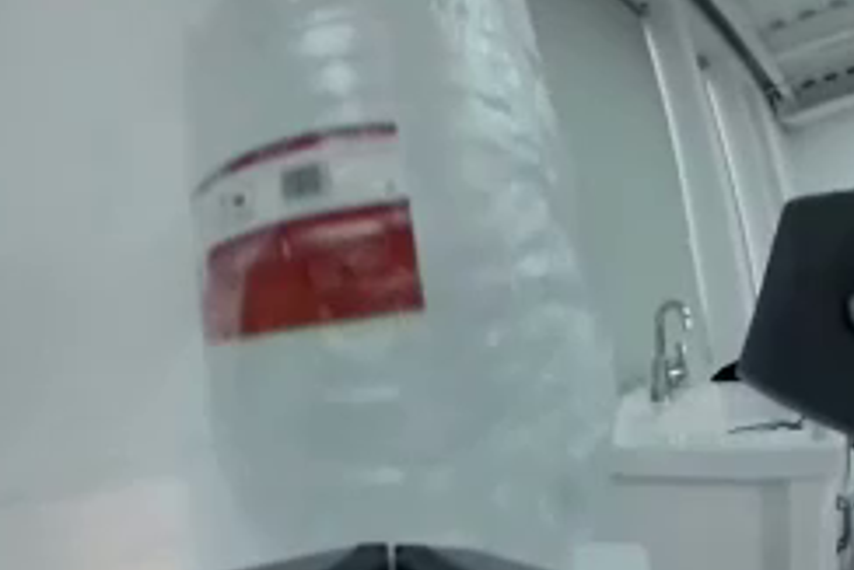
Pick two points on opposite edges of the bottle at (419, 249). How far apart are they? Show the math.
True size ≈ 20.8 cm
Endpoints: (201, 270), (567, 236)
Size in the image = √((567 − 201)² + (270 − 236)²) = 368 px
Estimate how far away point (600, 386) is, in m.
0.31
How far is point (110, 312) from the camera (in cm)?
51.9
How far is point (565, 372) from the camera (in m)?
0.28
